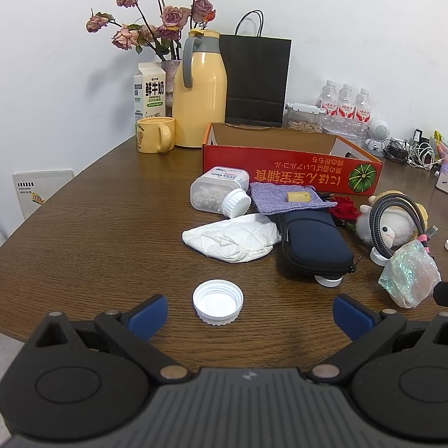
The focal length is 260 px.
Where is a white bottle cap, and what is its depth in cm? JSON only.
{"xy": [218, 298], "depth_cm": 20.9}
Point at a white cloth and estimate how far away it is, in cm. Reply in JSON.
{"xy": [247, 237], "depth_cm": 29.0}
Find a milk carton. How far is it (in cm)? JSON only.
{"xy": [151, 77], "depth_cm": 58.4}
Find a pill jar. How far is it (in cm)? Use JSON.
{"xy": [220, 190], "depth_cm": 33.0}
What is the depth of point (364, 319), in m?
0.102
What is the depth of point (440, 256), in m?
0.318
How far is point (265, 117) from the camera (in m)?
0.723
